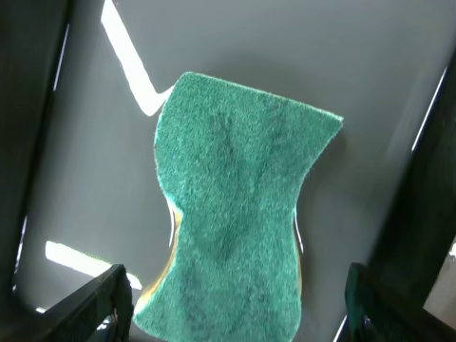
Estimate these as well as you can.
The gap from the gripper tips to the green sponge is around 5.2cm.
